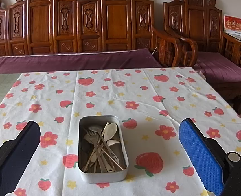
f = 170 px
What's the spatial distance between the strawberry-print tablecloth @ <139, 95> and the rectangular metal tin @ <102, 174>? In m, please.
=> 0.43 metres
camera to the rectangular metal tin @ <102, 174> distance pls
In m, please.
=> 0.38 metres
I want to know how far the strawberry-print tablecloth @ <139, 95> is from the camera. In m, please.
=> 0.74 metres
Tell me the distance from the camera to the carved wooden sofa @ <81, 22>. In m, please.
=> 1.39 metres
